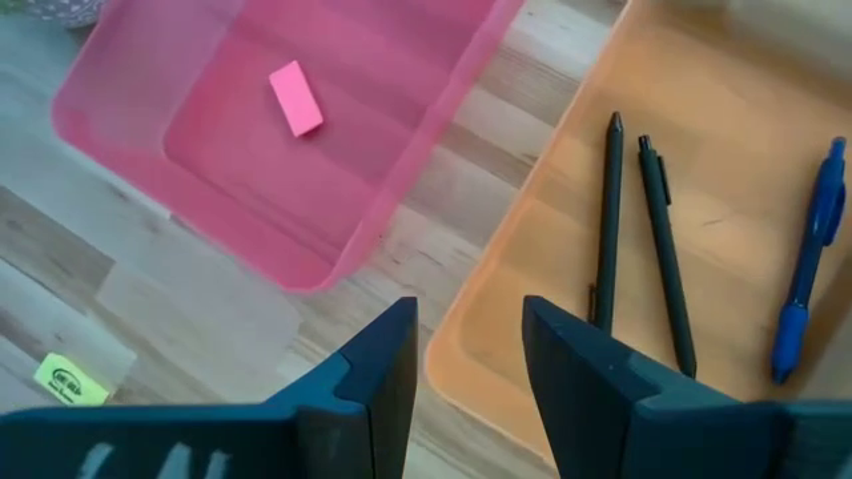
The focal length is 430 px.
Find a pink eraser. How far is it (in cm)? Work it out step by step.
Location: (294, 99)
Edge pixels: (280, 106), (311, 92)
Span in the image = √((311 - 280)² + (106 - 92)²) = 34 px
Actual span ≈ 2.3 cm
Depth = focal length · actual span / span in the image = 430 · 2.3 / 34 = 29.1 cm
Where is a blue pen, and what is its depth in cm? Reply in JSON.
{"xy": [806, 268], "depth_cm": 24.0}
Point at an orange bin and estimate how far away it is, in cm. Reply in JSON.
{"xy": [692, 133], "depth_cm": 25.9}
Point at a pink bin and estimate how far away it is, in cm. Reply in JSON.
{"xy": [334, 174], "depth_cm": 28.5}
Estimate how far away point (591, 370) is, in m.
0.069
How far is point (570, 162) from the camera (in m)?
0.267
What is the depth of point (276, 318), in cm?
28.3
